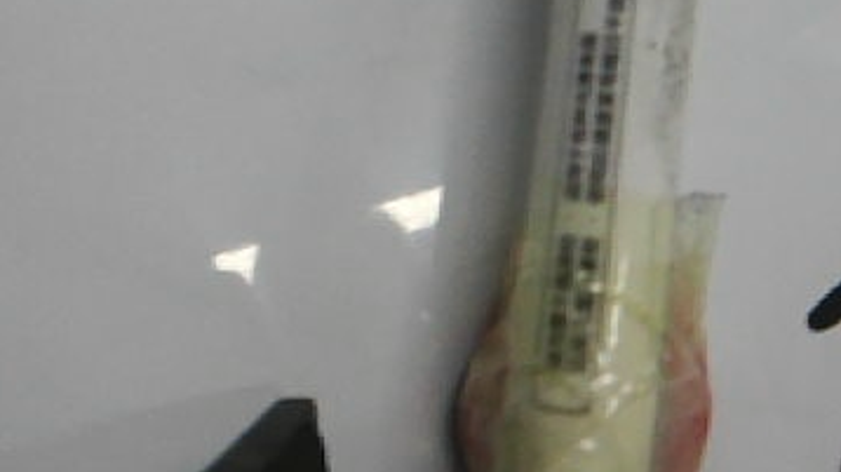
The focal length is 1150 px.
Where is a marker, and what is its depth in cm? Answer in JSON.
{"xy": [588, 322], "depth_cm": 11.0}
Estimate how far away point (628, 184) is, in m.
0.110
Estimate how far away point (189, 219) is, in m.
0.118
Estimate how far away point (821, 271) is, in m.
0.146
